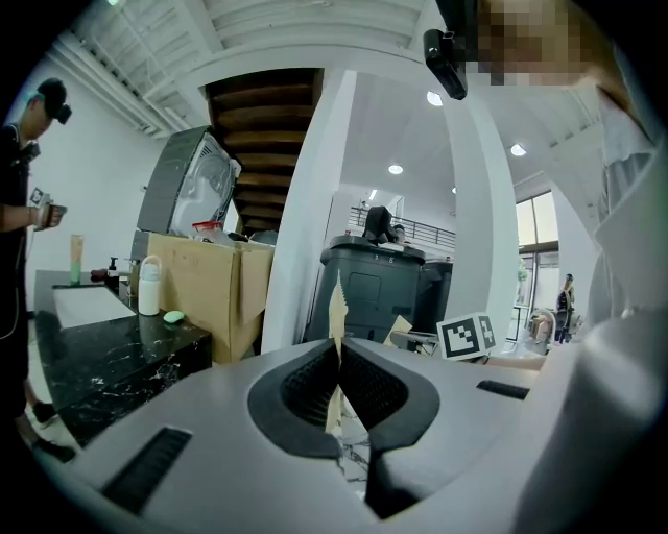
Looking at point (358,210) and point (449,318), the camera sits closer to point (449,318).
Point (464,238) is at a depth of 25.1 inches.
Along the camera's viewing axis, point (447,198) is 236.8 inches out.
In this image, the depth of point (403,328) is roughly 12.5 inches.
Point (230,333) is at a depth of 18.8 inches.
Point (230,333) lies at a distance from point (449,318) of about 37.4 inches.
